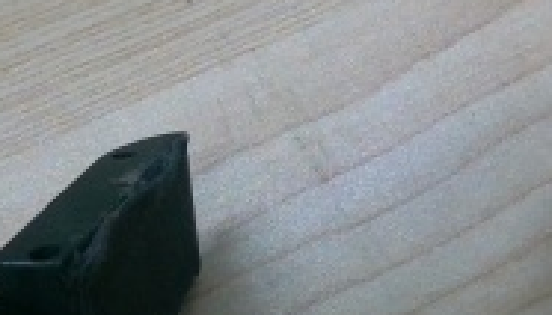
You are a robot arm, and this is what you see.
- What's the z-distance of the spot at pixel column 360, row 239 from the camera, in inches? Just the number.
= 4.1
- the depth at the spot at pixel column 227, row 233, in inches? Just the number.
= 4.2
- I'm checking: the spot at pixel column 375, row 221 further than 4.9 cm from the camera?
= yes
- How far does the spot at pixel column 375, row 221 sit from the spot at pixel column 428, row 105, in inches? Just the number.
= 1.0
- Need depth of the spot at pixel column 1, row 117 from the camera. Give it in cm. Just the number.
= 12.4
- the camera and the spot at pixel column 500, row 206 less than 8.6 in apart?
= yes
